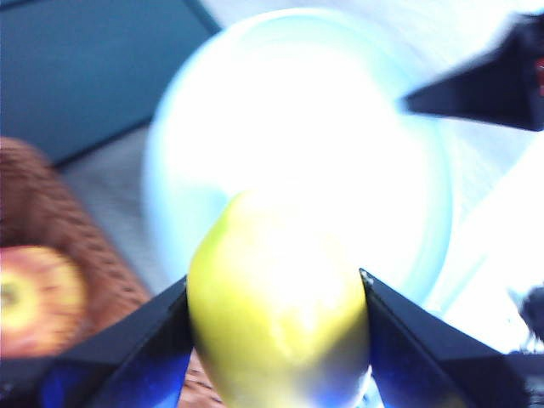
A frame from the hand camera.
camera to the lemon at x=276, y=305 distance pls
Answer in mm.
91 millimetres.

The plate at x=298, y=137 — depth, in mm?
229 millimetres.

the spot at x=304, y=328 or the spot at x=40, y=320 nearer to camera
The spot at x=304, y=328.

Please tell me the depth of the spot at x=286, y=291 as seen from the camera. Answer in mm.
92 millimetres.

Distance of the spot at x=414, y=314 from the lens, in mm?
98 millimetres.

